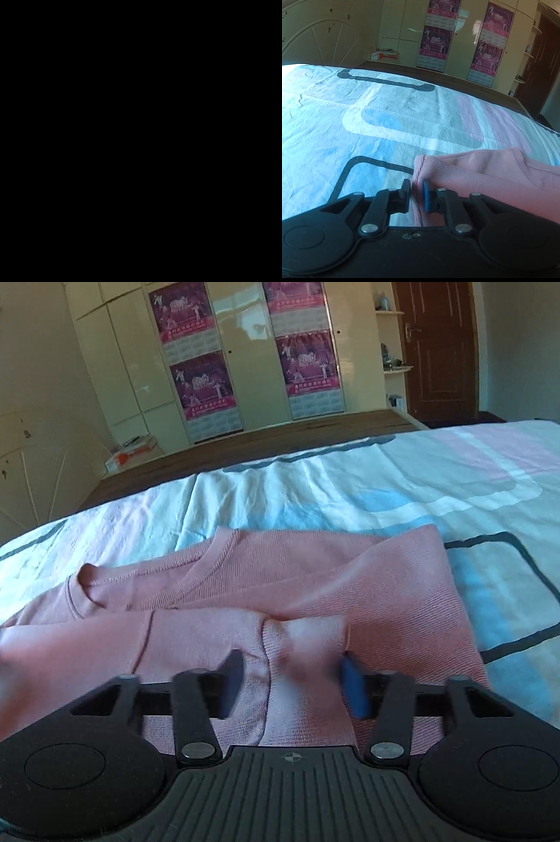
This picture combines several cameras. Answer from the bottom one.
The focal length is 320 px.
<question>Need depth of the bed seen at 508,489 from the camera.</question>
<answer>Somewhere near 26.7 cm.</answer>
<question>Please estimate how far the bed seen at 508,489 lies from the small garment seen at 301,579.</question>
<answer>approx 24.2 cm</answer>
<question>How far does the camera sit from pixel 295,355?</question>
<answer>Pixel 295,355 sits about 190.5 cm away.</answer>
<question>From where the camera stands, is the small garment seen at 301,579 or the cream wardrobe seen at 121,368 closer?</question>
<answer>The small garment is nearer.</answer>
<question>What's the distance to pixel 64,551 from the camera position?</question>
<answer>It's 38.8 cm away.</answer>
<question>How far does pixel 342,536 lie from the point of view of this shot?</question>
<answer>Pixel 342,536 sits about 26.0 cm away.</answer>
